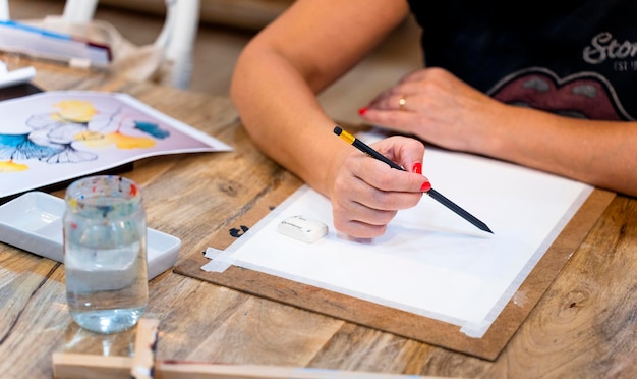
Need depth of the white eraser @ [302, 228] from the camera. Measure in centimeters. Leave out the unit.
122.4
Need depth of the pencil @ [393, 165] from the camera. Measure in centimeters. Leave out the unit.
121.2
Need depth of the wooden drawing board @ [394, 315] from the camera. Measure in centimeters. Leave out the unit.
111.1
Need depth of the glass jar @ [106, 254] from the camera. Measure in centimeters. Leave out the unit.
104.8
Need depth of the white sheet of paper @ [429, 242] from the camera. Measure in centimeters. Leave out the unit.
123.2
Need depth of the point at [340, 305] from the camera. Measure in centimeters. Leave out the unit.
112.0
